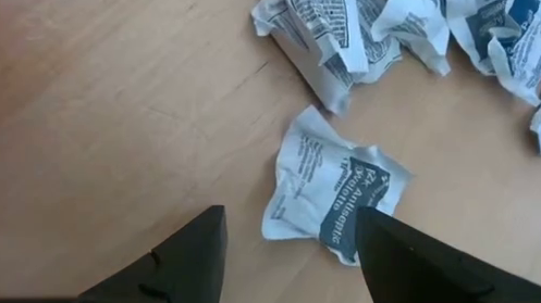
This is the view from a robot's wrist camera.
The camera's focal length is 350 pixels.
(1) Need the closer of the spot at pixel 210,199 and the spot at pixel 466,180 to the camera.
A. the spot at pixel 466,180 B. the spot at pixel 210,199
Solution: B.
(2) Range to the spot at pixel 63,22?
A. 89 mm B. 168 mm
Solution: A.
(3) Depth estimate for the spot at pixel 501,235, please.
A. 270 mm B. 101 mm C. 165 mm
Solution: C.
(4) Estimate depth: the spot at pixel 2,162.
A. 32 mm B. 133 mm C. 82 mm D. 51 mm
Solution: C.
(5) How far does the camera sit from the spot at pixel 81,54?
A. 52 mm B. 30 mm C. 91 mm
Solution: C.
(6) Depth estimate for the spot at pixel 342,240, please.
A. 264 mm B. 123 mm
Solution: B.
